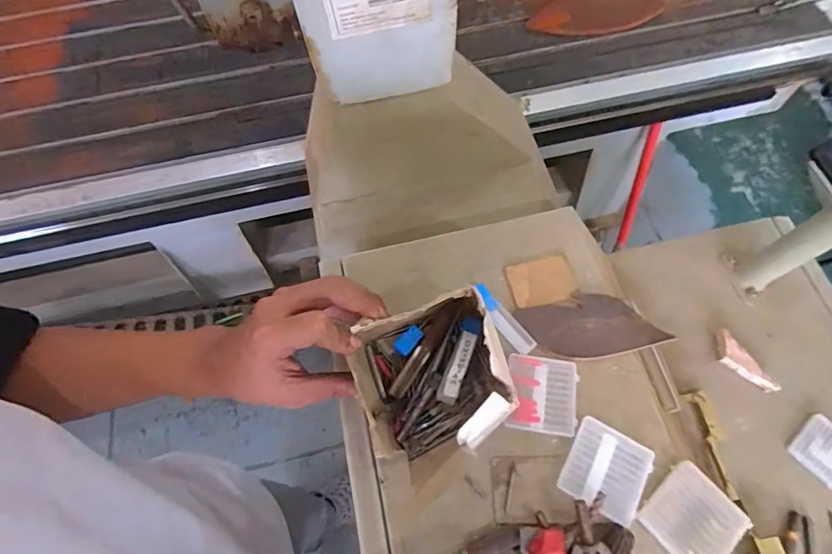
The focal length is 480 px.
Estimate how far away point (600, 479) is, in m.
0.334
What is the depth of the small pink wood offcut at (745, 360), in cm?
50.3
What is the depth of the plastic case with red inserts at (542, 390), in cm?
36.3
